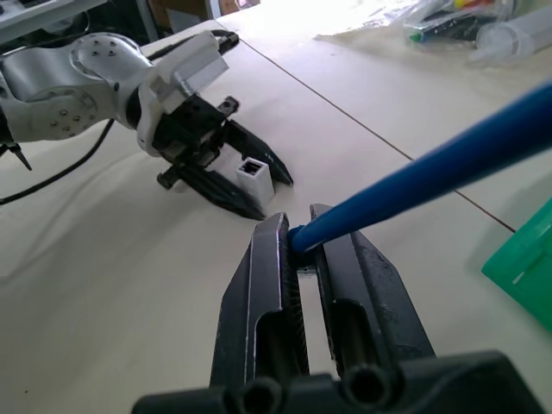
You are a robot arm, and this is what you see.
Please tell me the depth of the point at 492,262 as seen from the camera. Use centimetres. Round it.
21 centimetres
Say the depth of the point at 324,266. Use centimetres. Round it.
7 centimetres
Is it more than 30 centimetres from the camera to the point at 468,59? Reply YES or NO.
YES
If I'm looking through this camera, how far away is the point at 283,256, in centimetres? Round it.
8 centimetres
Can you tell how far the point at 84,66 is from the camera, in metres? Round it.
0.27 metres
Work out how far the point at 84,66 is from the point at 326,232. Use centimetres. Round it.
28 centimetres
